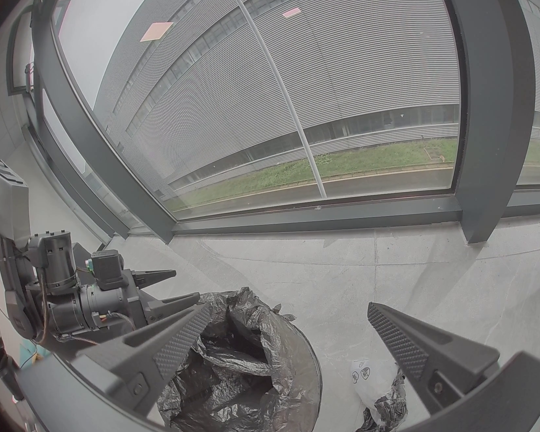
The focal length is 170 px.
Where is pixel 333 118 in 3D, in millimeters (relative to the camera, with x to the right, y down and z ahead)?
(151, -240, 366)

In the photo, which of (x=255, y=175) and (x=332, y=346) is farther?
(x=255, y=175)

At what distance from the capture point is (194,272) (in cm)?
69.8

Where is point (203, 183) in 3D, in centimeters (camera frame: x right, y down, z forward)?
(-29.2, -14.0, 71.7)

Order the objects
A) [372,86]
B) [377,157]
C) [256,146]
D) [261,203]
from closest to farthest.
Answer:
[372,86], [377,157], [256,146], [261,203]

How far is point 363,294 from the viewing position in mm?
344

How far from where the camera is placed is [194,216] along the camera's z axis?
0.946 meters

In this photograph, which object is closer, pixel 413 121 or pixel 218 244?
pixel 413 121

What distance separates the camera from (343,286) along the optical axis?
0.380 metres

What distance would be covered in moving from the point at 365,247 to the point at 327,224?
135 millimetres

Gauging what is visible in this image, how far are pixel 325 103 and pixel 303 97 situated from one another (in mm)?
55

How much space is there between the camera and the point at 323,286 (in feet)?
1.335

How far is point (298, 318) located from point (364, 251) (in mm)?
251

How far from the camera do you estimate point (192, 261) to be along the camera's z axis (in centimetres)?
76.1

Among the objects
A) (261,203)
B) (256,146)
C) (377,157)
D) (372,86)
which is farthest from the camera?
(261,203)

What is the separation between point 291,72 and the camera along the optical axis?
31.9cm

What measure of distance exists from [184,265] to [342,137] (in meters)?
0.841

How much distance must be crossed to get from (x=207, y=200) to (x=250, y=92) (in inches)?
21.37

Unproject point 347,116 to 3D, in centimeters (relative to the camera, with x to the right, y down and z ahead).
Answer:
(18.1, -24.2, 34.7)

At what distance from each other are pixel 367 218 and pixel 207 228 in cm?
70.1

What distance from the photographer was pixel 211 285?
597 millimetres

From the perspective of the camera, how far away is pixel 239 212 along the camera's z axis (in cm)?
75.5

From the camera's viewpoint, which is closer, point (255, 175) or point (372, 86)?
point (372, 86)
